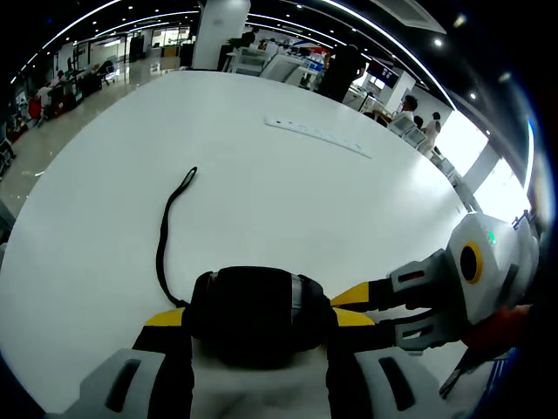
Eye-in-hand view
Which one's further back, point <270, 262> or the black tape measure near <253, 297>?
Point <270, 262>, I'd say.

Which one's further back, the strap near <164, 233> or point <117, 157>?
Point <117, 157>, I'd say.

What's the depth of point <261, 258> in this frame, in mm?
About 183 mm.

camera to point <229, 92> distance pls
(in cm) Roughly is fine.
45 cm from the camera.

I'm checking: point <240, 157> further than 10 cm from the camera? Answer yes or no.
Yes

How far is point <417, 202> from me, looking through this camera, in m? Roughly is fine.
About 0.38 m from the camera.

